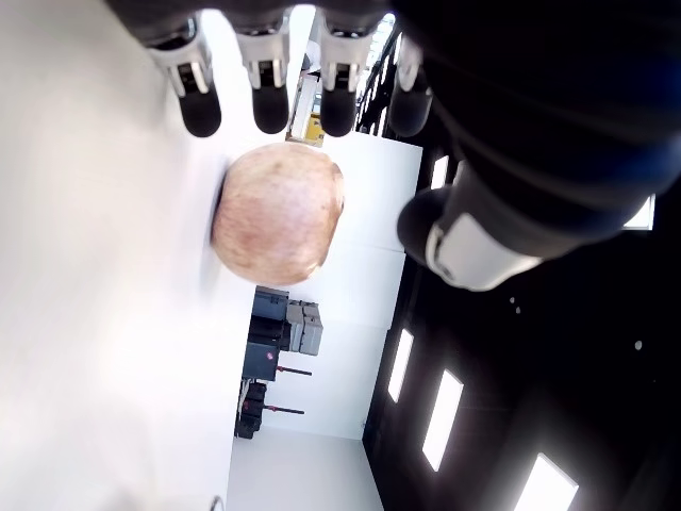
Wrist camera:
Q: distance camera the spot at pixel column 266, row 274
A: The camera is 24.1 centimetres from the spot at pixel column 266, row 274.
